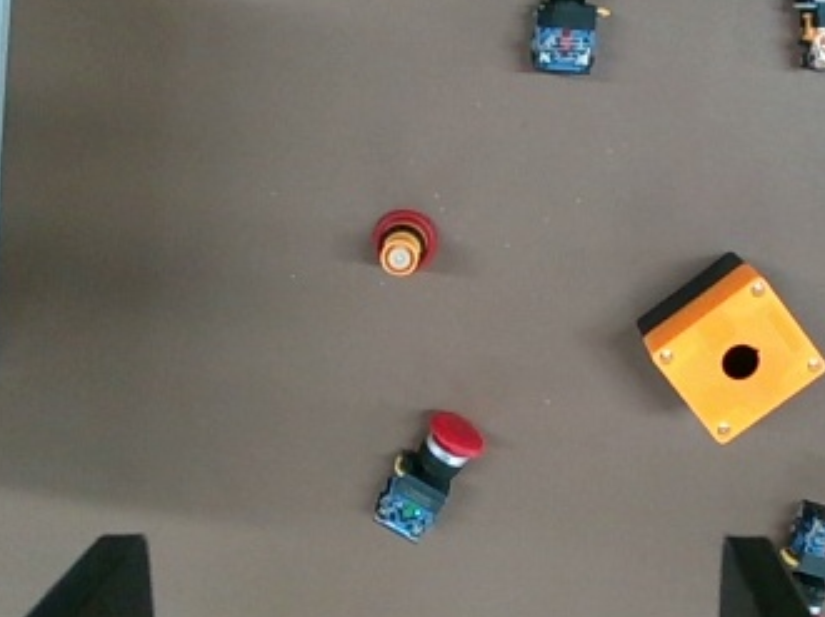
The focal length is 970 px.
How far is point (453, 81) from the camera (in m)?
0.576
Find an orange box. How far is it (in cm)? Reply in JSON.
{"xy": [723, 338], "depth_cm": 55.3}
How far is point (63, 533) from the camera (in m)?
0.633
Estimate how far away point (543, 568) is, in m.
0.651
